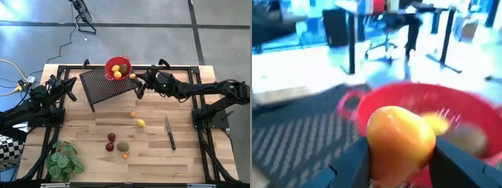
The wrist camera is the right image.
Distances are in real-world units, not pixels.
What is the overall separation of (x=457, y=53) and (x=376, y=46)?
130.1 centimetres

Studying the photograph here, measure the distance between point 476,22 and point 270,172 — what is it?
4734mm

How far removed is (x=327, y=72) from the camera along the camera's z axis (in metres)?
2.851

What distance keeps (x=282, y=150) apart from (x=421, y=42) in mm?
3844

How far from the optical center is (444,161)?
80 millimetres

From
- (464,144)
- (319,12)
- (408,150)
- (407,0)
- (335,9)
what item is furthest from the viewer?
(319,12)

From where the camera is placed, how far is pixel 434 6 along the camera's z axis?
8.401 ft

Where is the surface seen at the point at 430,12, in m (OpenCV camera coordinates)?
(0.576, -0.870, 2.524)

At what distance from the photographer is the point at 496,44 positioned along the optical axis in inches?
168.01

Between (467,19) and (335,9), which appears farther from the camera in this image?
(467,19)

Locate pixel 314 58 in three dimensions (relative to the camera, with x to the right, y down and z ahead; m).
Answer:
(-0.870, -0.485, 3.258)

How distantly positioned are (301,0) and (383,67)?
65.65 inches

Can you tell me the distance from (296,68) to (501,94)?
241.2 cm

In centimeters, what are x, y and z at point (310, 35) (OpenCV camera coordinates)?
(-106.5, -93.0, 378.2)

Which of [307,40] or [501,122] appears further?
[307,40]

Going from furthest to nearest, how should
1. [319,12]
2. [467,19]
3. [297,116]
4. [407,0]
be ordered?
[467,19] → [319,12] → [407,0] → [297,116]

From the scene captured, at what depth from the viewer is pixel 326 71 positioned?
289.4 cm

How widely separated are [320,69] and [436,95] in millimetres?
2768

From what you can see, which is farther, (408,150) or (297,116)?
(297,116)

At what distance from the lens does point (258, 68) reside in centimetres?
288.0

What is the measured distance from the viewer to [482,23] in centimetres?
499.8

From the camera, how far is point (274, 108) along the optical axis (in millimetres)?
586

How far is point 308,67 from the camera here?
296.6 centimetres
